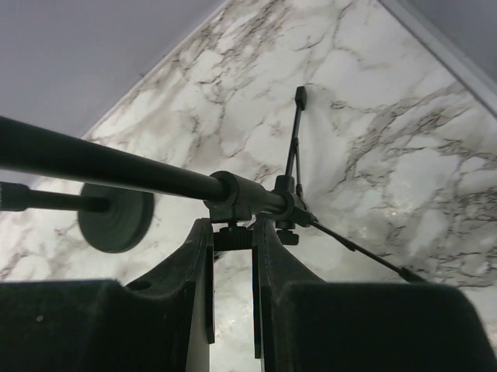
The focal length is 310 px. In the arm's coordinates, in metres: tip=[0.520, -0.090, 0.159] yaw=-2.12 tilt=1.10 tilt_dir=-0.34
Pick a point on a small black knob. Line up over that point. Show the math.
Small black knob: pixel (233, 235)
Where the gripper would land: (284, 233)
Error right in the image: about 0.003 m
Error up in the image: about -0.004 m
Image right, in the arm's axes = (cos(yaw), sin(yaw)) = (cos(-2.12), sin(-2.12)) = (-0.522, -0.853)
Image up, in the arm's axes = (-sin(yaw), cos(yaw)) = (0.853, -0.522)
Move = error right * image right + error up * image up = 0.003 * (-0.522, -0.853) + (-0.004) * (0.853, -0.522) = (-0.005, 0.000) m
New position = tip + move = (0.520, -0.090) + (-0.005, 0.000) = (0.515, -0.090) m
Length of the move = sqrt((-0.005)^2 + 0.000^2) = 0.005 m
Lined up to begin with (within 0.02 m)? 0.005 < 0.02, so yes
